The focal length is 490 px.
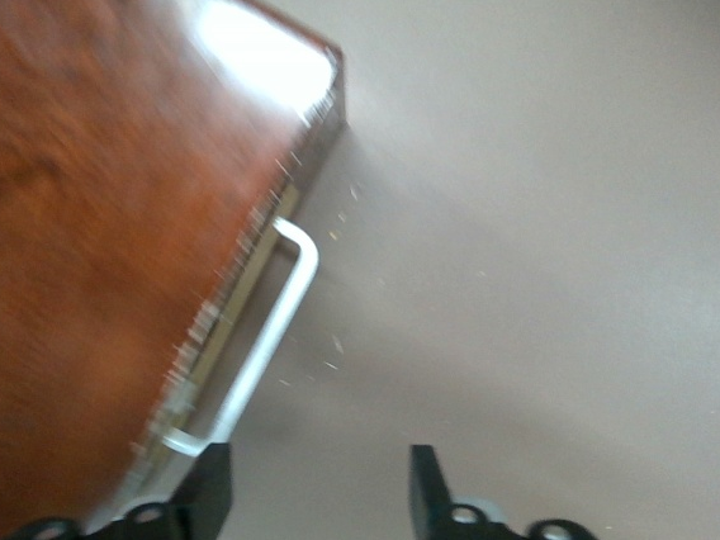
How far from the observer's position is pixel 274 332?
0.31 meters

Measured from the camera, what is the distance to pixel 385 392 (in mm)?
477

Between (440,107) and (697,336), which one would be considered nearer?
(440,107)

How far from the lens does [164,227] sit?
0.24m

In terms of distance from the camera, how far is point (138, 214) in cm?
24.1

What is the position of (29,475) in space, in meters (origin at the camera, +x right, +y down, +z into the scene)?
(-0.181, 0.113, 0.259)

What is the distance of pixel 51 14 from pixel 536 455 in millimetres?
516

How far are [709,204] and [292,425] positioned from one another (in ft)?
1.47

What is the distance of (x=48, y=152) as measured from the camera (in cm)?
23.5

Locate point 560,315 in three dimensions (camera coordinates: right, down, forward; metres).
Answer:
(0.192, 0.043, 0.472)

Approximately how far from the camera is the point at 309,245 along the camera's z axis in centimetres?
30.2

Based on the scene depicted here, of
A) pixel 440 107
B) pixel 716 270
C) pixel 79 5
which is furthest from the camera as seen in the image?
pixel 716 270

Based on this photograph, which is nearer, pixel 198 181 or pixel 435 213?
pixel 198 181

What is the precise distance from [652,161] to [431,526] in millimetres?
454

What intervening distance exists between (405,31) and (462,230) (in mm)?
181

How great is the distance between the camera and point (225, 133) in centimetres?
23.7

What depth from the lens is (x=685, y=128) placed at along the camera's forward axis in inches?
17.82

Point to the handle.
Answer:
(259, 345)
